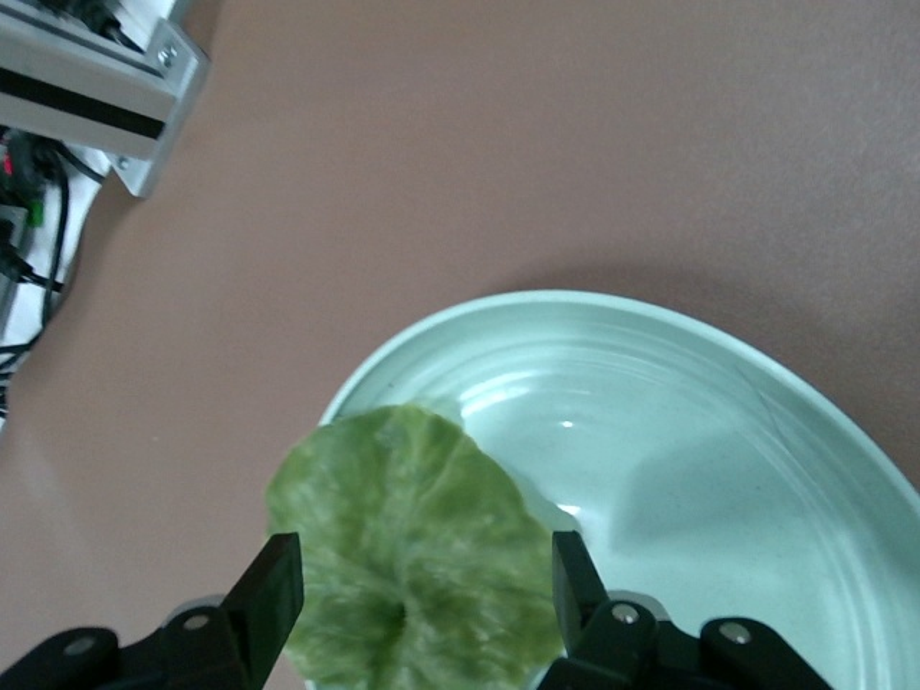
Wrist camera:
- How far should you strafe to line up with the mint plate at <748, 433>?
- 0.084 metres right.
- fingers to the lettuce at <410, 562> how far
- 0.018 metres.
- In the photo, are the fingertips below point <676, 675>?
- No.
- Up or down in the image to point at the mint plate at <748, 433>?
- Up.
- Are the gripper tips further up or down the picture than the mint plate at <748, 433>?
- Down.
